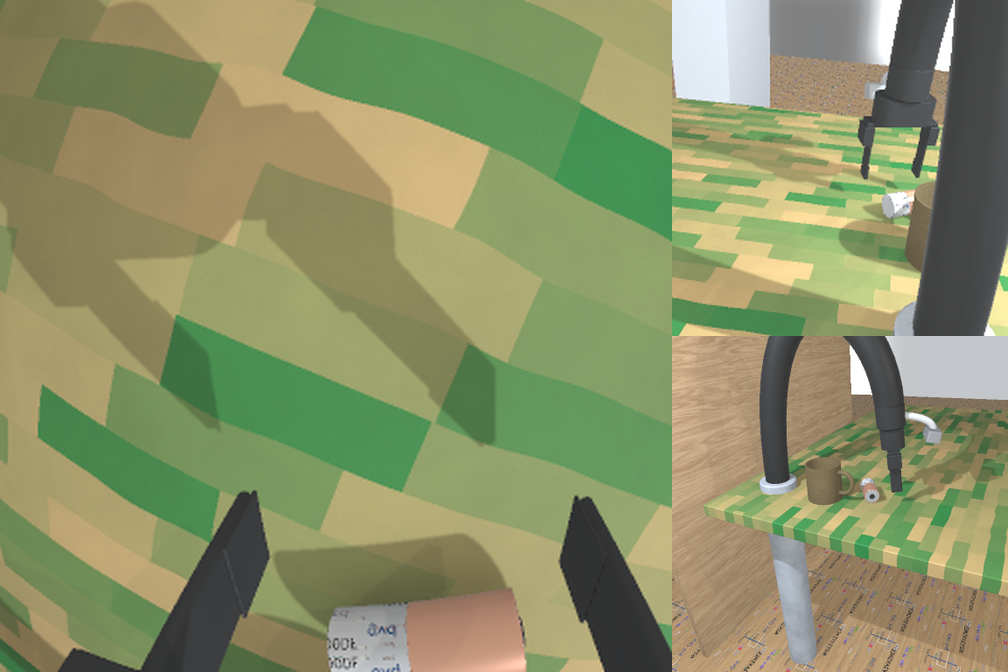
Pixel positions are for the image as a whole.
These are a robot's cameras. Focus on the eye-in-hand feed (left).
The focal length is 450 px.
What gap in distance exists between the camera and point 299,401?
137 millimetres

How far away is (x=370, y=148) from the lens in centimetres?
12.1

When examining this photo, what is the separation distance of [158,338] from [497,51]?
138 mm

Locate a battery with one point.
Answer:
[427, 644]

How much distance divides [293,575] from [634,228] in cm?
16.2

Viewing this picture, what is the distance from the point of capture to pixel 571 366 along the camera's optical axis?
11.9cm

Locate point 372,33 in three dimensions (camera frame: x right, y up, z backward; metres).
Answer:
(0.007, 0.091, -0.115)

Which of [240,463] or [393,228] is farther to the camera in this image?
[240,463]

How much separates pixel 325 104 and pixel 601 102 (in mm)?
82

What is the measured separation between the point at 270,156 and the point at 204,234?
0.03 metres

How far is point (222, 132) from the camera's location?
129 millimetres

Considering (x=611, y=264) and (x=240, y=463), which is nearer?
(x=611, y=264)

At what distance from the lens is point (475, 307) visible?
4.81 inches

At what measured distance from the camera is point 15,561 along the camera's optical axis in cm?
18.8

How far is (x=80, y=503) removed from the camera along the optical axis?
0.542ft

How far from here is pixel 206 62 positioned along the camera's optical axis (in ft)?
0.41

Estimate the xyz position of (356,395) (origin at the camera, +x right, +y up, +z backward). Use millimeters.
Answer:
(6, -18, -133)
